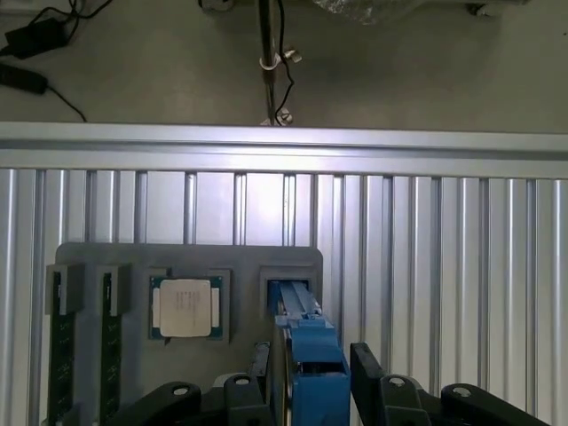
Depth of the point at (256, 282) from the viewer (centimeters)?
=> 26.9cm
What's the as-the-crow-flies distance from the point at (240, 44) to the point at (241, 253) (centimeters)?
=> 106.2cm
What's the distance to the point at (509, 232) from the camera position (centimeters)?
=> 28.6cm
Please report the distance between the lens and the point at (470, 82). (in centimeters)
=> 117.0cm
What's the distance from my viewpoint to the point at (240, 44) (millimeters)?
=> 1142mm
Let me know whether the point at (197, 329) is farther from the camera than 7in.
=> yep
